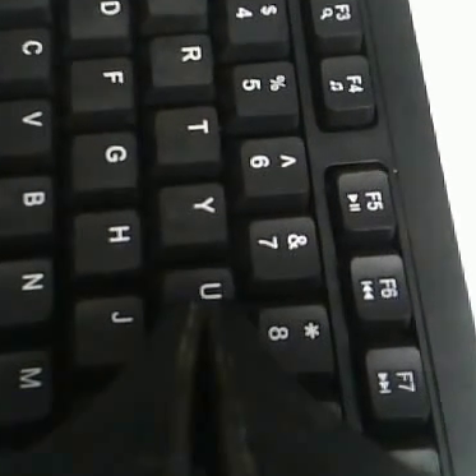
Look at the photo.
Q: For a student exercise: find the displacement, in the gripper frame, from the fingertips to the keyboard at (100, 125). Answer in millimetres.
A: left by 23 millimeters; up by 40 millimeters; forward by 39 millimeters
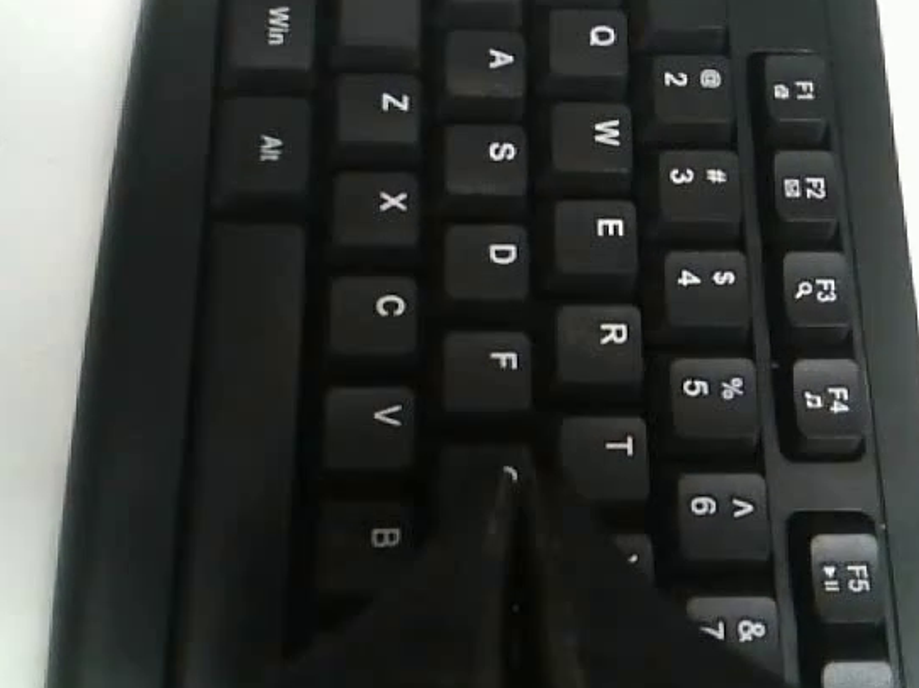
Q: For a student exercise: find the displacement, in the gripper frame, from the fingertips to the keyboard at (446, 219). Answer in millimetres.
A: left by 12 millimeters; up by 42 millimeters; forward by 41 millimeters
